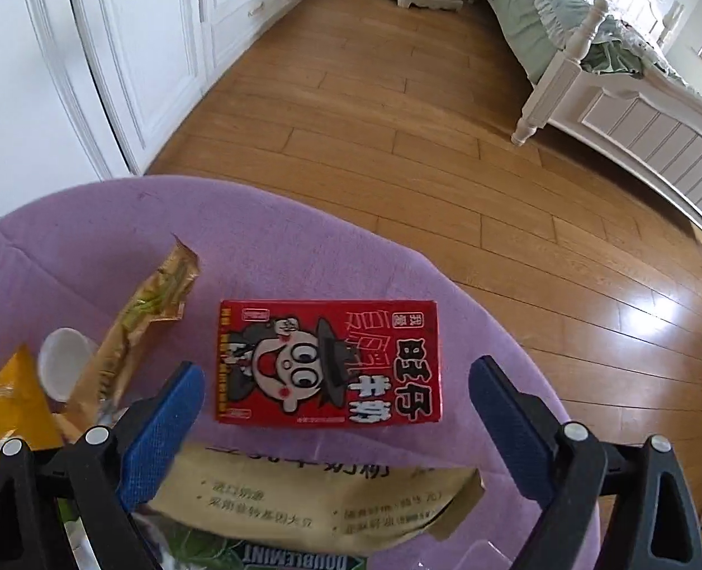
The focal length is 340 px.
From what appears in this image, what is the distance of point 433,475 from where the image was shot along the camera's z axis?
0.124m

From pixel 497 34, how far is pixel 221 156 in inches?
82.74

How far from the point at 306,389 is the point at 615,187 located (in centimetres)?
176.0

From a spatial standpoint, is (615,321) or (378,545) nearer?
(378,545)

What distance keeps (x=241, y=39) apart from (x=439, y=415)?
4.630 feet

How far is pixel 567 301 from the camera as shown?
2.914 ft

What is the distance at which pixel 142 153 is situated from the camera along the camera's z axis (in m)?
0.726

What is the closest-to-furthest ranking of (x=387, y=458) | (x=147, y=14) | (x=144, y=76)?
(x=387, y=458), (x=147, y=14), (x=144, y=76)

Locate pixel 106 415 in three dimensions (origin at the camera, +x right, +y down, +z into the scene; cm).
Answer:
(-10.7, 6.0, 11.6)

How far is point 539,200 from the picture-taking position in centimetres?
104.6

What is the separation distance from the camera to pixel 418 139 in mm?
1043

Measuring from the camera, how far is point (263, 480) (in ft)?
0.367

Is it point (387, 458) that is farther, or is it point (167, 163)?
point (167, 163)

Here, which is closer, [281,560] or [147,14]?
[281,560]

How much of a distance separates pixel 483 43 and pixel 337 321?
2217 millimetres

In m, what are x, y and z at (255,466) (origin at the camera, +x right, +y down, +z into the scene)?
(-0.036, 0.071, 0.116)

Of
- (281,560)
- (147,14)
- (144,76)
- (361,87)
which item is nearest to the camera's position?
(281,560)

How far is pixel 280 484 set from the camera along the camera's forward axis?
0.112 meters

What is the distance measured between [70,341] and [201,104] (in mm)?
1117

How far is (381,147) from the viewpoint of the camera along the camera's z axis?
99.2cm

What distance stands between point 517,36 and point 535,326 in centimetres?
137.1

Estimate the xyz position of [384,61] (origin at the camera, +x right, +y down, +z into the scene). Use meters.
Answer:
(0.154, -0.955, 1.247)

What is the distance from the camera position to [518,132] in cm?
111.8
